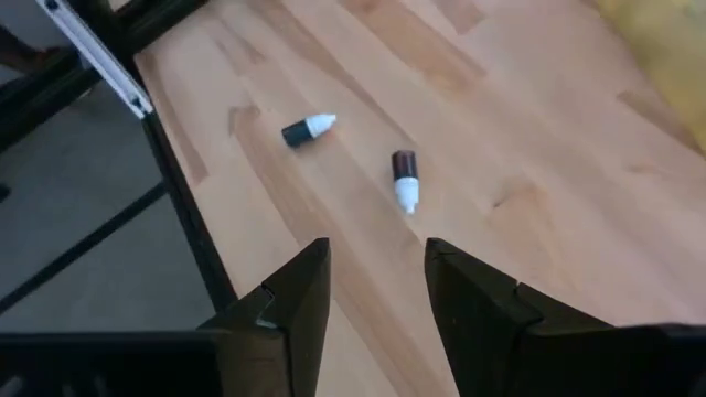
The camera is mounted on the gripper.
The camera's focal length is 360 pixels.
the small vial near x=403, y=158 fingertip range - 17 centimeters
